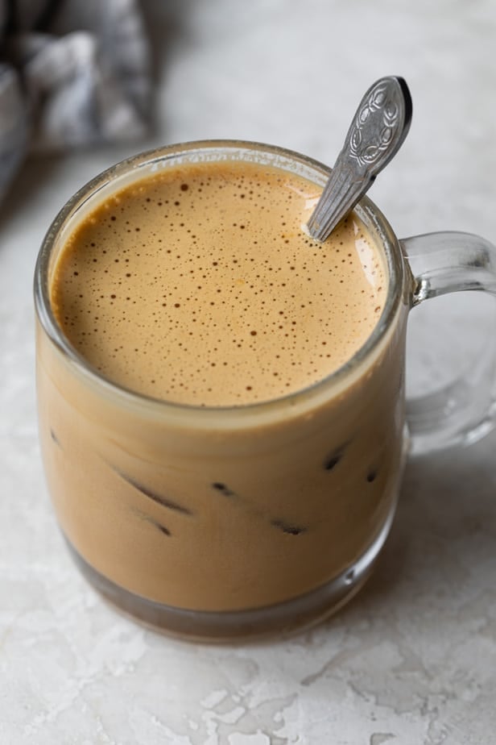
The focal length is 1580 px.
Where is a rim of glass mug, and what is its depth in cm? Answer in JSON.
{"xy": [195, 156], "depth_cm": 39.4}
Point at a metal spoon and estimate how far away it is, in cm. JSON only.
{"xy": [363, 152], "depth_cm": 35.8}
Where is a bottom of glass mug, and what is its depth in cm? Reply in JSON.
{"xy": [241, 618], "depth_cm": 39.6}
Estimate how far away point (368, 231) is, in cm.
37.7
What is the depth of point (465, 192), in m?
0.522
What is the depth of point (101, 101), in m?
0.530
